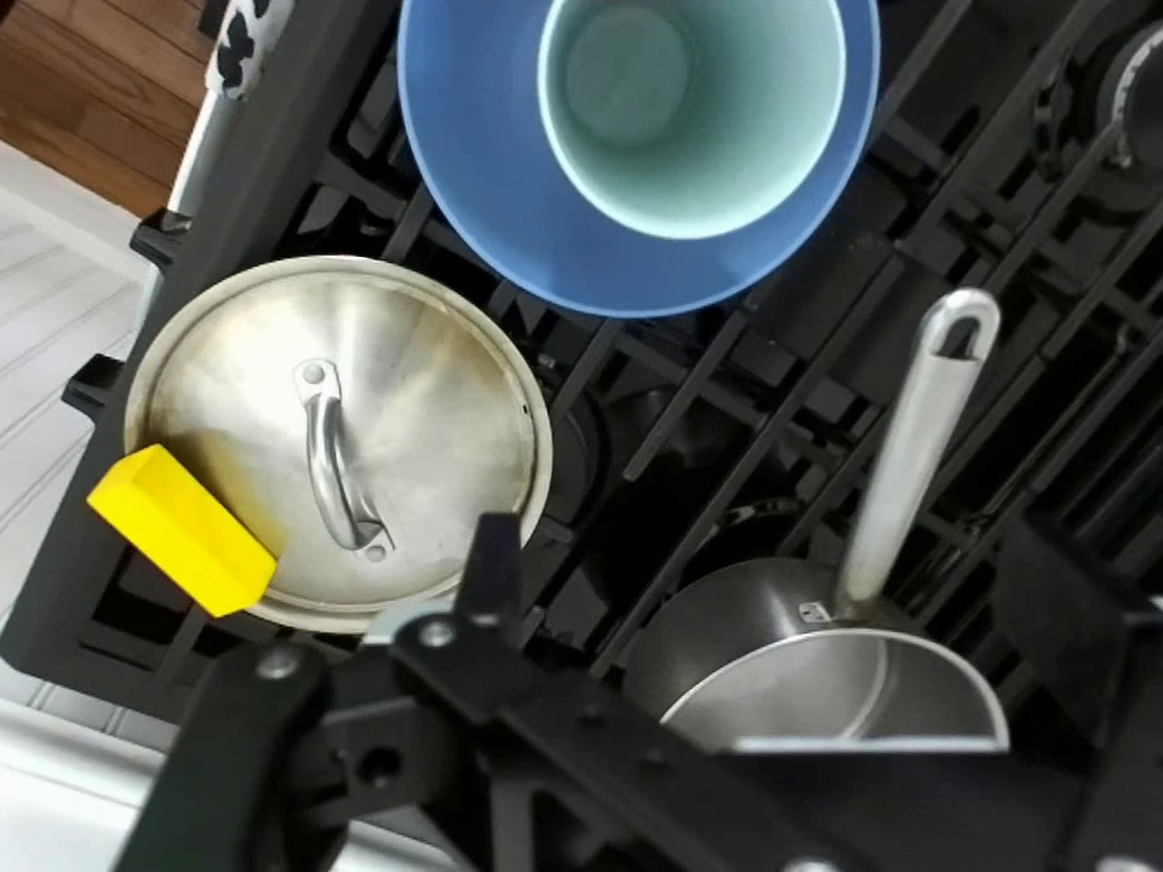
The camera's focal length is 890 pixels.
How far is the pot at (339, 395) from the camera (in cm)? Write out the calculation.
Actual span ≈ 15.3 cm
Edges: (235, 514), (488, 321)
Span in the image = √((488 − 235)² + (514 − 321)²) = 318 px
Depth = focal length × actual span ÷ span in the image = 890 × 15.3 ÷ 318 = 42.8 cm
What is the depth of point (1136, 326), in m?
0.462
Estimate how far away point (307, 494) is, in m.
0.420
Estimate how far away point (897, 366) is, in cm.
45.6
